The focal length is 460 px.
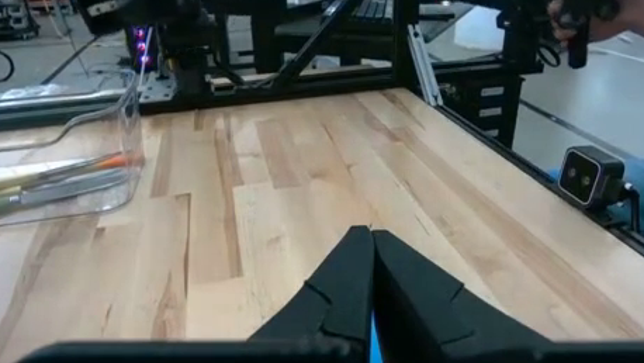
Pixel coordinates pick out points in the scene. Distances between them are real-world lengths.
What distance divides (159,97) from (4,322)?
36.0cm

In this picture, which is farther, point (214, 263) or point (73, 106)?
point (73, 106)

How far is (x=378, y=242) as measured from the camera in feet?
0.32

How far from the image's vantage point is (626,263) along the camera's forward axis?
0.30 m

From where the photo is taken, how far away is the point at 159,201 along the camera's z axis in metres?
0.40

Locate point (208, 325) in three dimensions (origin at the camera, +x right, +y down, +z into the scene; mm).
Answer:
(-69, 88, 283)

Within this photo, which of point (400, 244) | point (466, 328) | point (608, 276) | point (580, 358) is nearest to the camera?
point (580, 358)

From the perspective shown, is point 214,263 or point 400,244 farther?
point 214,263

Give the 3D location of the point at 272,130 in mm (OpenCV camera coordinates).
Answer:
(-54, -56, 492)

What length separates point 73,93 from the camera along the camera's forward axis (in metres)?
0.61

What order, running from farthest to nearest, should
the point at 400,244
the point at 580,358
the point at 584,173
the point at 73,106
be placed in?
the point at 73,106 → the point at 584,173 → the point at 400,244 → the point at 580,358

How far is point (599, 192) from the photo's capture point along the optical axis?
1.196 feet

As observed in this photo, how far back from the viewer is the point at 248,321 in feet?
0.93

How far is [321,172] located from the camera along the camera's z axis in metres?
0.42

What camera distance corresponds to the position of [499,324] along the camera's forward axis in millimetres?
62

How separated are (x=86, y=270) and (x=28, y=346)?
0.06 m

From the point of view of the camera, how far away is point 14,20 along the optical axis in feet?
11.62

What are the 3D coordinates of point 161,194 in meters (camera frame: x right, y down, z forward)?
(-0.142, 0.011, 0.404)

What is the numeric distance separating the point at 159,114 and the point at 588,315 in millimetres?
477

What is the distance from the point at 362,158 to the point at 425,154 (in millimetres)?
60

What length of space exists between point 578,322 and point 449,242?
94mm

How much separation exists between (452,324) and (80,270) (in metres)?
0.33
